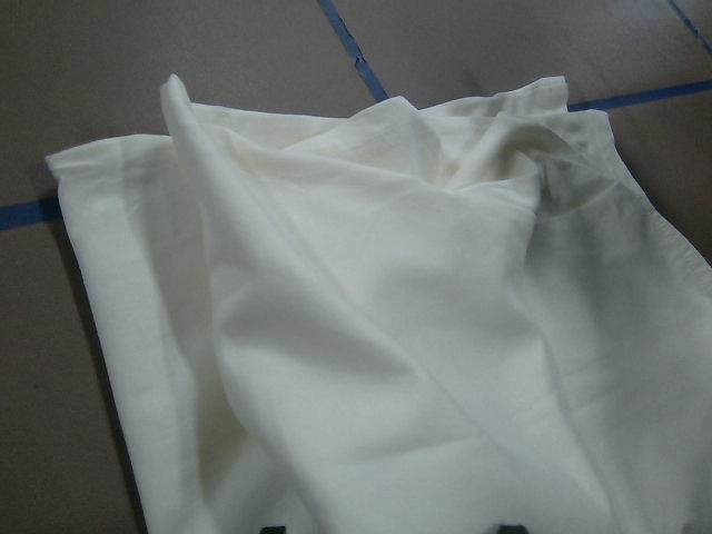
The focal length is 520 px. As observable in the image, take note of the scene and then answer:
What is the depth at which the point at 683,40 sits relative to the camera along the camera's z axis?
484 millimetres

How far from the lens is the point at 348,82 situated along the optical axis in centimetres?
29.4

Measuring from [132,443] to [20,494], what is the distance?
35 mm

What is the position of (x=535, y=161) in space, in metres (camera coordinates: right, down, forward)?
(0.107, -0.065, 0.309)

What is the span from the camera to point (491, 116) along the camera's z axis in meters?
0.31

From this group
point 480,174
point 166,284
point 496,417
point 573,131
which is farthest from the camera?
point 573,131

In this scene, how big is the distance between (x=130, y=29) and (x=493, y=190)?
201mm

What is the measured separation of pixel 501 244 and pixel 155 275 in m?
0.16

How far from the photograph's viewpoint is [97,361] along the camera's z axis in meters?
0.18

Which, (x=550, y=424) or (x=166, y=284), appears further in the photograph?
(x=550, y=424)

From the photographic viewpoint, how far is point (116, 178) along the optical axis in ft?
0.68

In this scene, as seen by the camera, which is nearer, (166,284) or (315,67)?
(166,284)

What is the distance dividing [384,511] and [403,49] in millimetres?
269

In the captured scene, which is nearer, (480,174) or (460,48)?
(480,174)

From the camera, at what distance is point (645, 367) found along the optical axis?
27.7 centimetres

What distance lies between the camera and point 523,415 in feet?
0.73

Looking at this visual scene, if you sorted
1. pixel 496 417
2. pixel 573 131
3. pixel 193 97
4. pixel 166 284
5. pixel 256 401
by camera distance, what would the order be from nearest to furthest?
pixel 256 401
pixel 166 284
pixel 496 417
pixel 193 97
pixel 573 131

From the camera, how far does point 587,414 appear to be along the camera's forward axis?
0.25 meters

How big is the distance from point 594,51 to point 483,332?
301mm

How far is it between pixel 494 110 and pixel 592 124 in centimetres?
8.2

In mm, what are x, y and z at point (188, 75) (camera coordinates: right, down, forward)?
(-83, -96, 255)

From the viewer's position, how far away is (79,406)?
0.18 metres

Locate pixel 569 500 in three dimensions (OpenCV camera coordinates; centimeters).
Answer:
(8.2, 8.9, 19.9)
